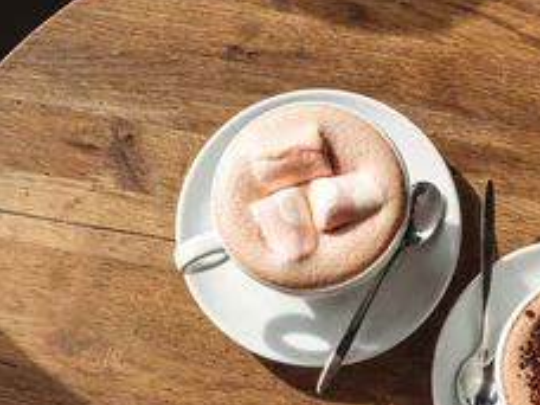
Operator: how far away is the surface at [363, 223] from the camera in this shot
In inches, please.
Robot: 38.7 inches
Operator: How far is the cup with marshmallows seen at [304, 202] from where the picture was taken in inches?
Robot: 38.8 inches
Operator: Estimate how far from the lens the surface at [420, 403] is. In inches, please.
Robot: 40.8 inches
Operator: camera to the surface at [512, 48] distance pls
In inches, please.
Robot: 42.3 inches
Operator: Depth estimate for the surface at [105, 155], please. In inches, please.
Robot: 42.4 inches
